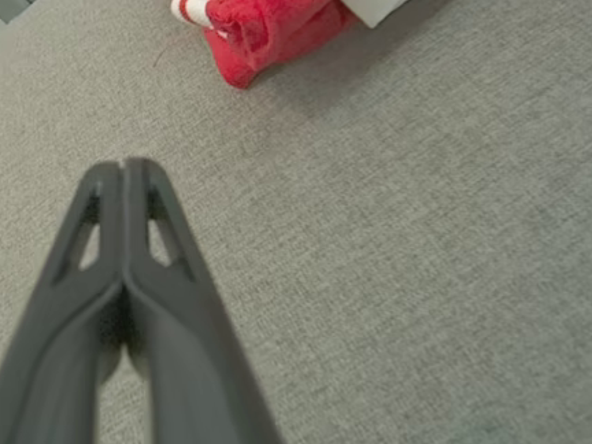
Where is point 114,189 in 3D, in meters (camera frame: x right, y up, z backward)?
(-0.024, 0.004, -0.089)

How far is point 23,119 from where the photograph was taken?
12.09 inches

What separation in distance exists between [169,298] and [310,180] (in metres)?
0.144

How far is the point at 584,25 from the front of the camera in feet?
0.669

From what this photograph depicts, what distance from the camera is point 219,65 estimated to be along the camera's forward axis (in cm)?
24.1

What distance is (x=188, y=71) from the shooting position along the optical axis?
0.875 ft

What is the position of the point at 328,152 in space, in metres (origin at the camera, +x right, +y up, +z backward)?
(0.010, 0.022, -0.218)

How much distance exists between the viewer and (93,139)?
271 mm

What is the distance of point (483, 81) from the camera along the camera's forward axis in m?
0.208

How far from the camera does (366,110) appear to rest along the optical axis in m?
0.219

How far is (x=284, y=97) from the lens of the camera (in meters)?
0.236

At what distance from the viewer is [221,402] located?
0.214 feet

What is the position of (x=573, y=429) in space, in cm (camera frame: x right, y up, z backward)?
(5.4, -4.1, -16.4)
